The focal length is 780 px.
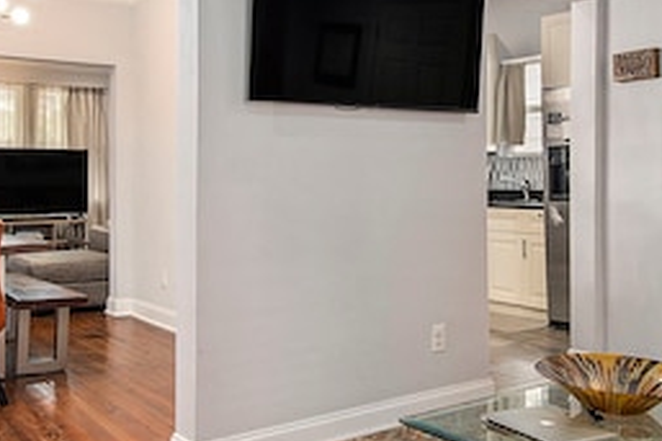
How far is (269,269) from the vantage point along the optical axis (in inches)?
124

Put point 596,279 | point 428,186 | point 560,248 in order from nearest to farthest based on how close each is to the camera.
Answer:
1. point 428,186
2. point 596,279
3. point 560,248

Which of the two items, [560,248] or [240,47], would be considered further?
[560,248]

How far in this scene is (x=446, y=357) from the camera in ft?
12.2

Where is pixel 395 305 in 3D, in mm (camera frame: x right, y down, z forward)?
(299, 382, 3528)

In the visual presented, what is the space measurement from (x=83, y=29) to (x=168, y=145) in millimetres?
1272

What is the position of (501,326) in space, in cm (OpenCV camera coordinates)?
(127, 78, 576)

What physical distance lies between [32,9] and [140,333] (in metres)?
2.62

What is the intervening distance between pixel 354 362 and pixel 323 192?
75 cm

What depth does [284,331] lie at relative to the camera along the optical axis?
10.5ft

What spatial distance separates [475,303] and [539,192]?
3111 millimetres

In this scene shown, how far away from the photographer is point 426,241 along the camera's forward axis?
362 cm

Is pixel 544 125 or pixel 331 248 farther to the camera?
pixel 544 125

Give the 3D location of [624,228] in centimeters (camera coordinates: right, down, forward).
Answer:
(162, 4, 422)

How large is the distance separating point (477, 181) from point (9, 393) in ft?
8.62

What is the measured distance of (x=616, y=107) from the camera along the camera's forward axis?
167 inches

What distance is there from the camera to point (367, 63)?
10.9 feet

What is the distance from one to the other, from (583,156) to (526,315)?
2075mm

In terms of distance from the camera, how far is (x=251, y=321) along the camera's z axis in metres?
3.11

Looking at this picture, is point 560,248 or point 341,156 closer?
point 341,156

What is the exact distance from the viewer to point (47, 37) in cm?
620

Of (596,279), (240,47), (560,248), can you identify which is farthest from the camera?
(560,248)

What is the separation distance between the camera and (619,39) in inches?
167
